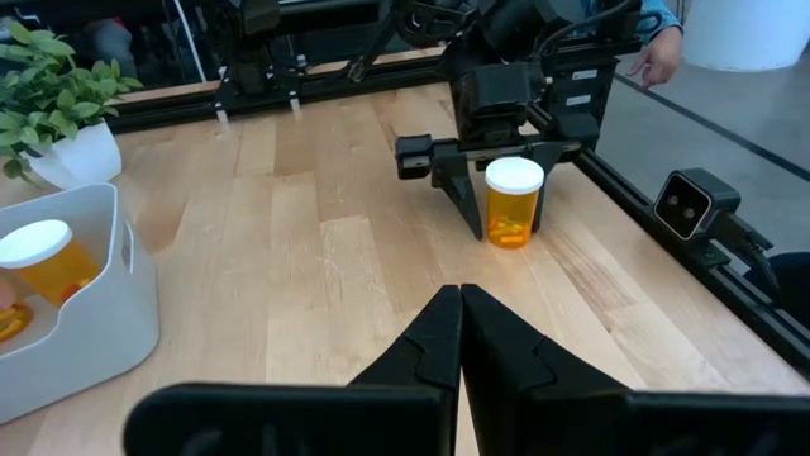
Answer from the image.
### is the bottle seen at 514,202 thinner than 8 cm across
yes

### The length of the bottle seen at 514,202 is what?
7.5 cm

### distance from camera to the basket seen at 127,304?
26.4 cm

